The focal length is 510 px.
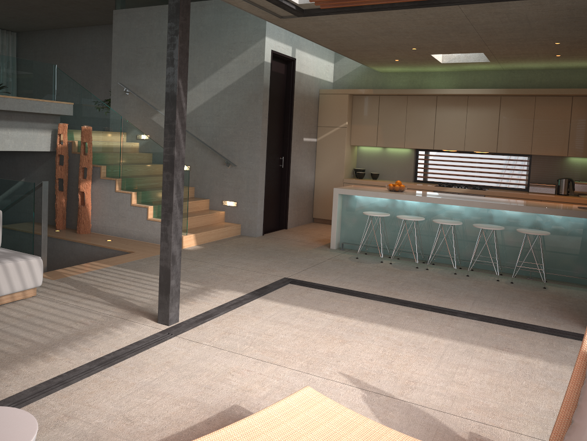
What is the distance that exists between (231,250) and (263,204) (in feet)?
4.38

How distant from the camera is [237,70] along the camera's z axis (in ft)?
26.4

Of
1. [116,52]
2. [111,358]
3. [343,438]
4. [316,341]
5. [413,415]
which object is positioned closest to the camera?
[343,438]

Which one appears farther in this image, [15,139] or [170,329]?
[15,139]

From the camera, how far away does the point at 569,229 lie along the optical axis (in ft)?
20.6

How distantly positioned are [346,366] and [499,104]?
6307 mm

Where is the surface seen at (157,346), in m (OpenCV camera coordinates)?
(-1.00, 0.93, 3.89)

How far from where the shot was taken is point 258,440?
2.29 m

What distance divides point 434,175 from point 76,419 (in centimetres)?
793

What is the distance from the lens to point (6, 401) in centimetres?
298

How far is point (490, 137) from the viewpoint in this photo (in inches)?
335

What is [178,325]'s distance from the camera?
4.27m

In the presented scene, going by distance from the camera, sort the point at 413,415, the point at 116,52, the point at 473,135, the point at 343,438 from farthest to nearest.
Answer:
the point at 116,52, the point at 473,135, the point at 413,415, the point at 343,438

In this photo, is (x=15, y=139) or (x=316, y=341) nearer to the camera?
(x=316, y=341)

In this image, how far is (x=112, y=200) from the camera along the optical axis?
765cm

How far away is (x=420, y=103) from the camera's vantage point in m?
8.99

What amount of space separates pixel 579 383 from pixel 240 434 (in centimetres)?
157

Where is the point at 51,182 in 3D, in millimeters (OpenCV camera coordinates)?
(-3894, -611, 8255)

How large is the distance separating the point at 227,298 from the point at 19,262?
188cm

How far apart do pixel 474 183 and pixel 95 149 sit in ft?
21.3

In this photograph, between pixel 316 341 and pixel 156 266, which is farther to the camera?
pixel 156 266

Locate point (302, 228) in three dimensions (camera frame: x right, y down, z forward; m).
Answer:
(0.16, 0.13, 9.32)

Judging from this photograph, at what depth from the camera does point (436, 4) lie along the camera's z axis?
15.5 feet
